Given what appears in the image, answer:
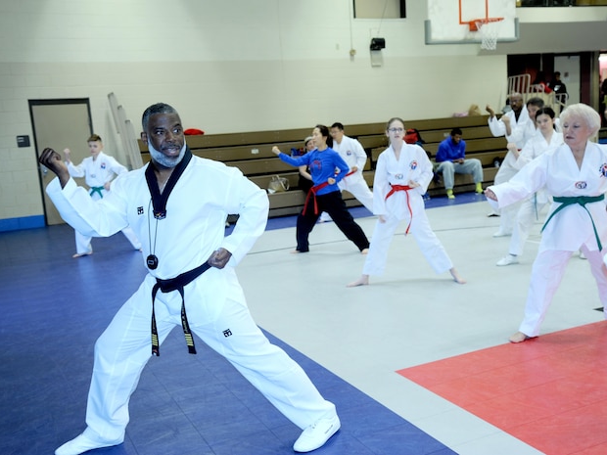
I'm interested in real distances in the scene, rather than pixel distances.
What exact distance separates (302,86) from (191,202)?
11384mm

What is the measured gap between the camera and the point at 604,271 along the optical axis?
13.8ft

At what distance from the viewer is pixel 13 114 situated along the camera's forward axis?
1173 cm

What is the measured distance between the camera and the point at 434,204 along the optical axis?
11546mm

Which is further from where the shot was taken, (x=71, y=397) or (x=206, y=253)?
(x=71, y=397)

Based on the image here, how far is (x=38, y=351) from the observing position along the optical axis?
4.69m

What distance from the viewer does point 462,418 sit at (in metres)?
3.13

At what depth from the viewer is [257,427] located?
10.5 feet

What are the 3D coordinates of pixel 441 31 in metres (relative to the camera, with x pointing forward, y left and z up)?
(10.09, -2.22, 3.16)

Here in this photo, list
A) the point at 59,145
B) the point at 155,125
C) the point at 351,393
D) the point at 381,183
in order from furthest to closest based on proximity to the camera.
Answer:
1. the point at 59,145
2. the point at 381,183
3. the point at 351,393
4. the point at 155,125

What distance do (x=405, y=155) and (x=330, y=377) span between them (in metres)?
2.62

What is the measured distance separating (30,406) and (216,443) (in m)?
1.31

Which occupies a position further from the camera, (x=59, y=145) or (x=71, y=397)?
(x=59, y=145)

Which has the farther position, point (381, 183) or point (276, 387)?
point (381, 183)

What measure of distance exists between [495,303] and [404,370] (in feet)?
5.28

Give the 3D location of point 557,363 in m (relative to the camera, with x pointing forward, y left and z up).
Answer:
(3.74, -1.52, -0.81)

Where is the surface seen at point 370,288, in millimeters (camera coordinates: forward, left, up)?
(5839, -625, -566)

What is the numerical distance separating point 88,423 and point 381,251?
132 inches

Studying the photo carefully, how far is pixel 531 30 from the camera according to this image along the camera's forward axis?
1570cm

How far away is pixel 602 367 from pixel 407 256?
357 centimetres

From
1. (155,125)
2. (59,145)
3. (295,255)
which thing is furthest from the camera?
(59,145)

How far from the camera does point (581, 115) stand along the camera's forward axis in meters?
3.88

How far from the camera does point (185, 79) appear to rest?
1275cm
